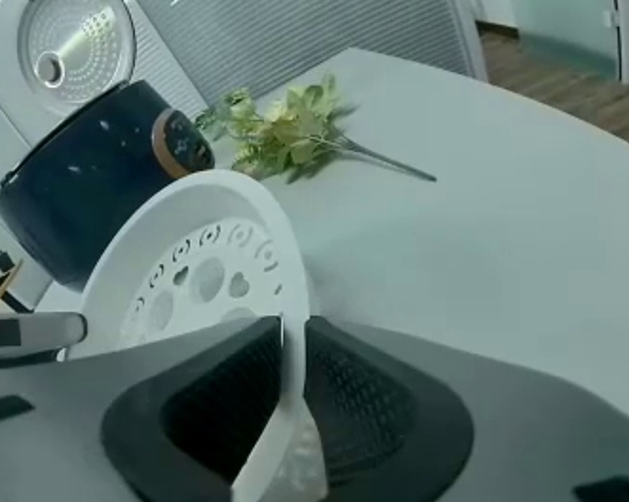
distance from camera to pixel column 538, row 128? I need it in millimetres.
around 209mm
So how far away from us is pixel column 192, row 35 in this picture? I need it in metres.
around 0.807m
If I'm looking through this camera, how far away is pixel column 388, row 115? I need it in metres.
around 0.349m
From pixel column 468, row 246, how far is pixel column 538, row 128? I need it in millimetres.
around 141mm
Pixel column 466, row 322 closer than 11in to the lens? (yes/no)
yes
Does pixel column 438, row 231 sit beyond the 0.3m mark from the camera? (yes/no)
no
